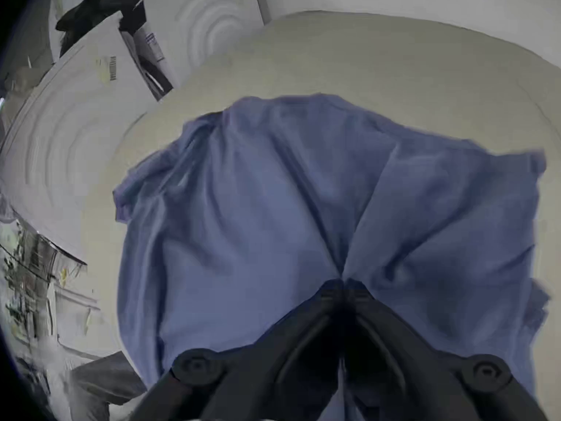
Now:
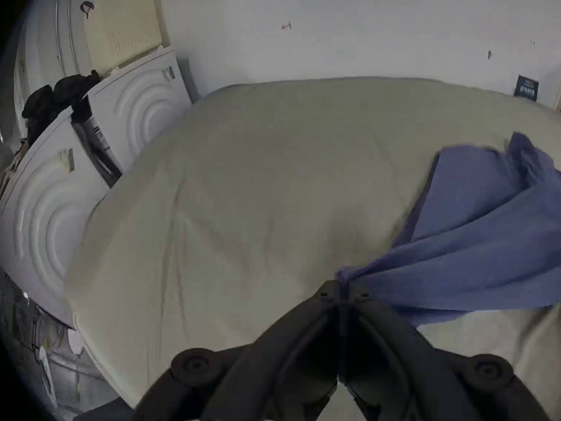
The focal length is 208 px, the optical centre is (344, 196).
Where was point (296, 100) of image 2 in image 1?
[408, 30]
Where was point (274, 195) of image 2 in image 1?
[436, 115]
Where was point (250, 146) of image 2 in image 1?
[374, 57]
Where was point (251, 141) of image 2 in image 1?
[372, 53]
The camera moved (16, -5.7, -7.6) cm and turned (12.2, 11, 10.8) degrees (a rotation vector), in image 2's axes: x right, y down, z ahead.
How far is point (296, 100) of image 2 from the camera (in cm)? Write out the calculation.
In image 1: (408, 30)
Lens distortion: too large to triangulate
Depth ≈ 62.0 cm
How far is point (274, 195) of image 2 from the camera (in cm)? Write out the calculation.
In image 1: (436, 115)
Lens distortion: too large to triangulate
Depth ≈ 31.9 cm
